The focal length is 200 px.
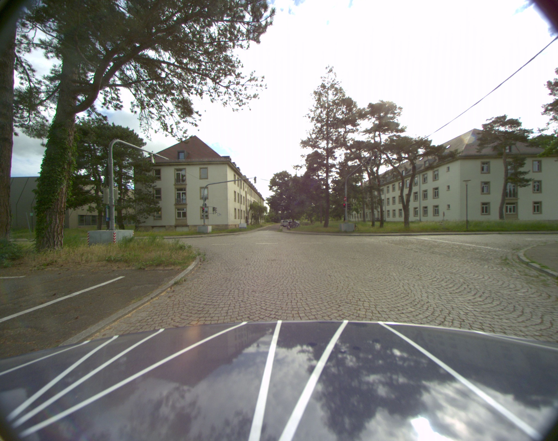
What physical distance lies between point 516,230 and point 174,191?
1812 inches

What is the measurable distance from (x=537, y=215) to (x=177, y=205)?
61903 millimetres

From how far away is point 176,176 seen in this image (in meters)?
34.7

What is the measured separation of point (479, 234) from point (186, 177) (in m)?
40.0

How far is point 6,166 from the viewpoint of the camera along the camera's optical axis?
6824 mm

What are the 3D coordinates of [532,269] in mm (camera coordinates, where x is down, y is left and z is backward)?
(1531, -8199, -6353)

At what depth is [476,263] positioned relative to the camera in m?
7.65

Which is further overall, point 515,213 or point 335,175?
point 515,213

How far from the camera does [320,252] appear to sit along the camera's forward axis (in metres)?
10.2

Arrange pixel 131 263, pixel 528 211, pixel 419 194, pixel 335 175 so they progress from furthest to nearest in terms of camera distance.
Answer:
pixel 419 194 → pixel 528 211 → pixel 335 175 → pixel 131 263

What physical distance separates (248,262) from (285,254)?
2351 mm

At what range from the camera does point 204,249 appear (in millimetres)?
11827

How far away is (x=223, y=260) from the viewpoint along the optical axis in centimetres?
848

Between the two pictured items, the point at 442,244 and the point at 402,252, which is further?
the point at 442,244

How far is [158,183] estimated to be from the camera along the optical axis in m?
34.6

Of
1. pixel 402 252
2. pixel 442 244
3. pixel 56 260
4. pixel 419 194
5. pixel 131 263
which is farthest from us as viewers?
pixel 419 194

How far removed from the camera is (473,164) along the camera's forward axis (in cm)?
3338

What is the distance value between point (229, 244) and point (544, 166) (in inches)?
2095

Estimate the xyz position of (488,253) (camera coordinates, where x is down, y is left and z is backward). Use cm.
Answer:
(151, -1007, -946)

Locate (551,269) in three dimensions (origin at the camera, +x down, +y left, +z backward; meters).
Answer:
(1.48, -8.70, -6.28)

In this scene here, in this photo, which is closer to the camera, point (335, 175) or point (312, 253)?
point (312, 253)

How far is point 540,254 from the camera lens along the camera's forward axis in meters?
8.58

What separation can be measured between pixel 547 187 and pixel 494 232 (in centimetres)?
2742
